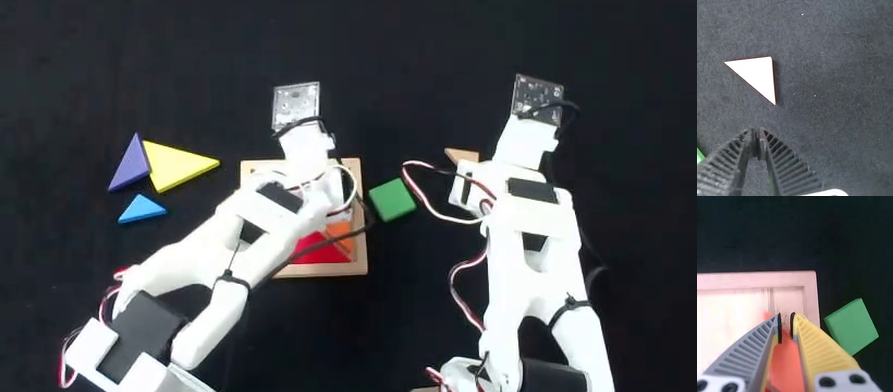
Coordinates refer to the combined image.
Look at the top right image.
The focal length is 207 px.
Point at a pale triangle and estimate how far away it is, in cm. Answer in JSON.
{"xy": [756, 77], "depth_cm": 16.2}
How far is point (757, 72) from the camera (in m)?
0.16
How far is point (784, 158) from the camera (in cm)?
10.1
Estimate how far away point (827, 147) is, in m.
0.16
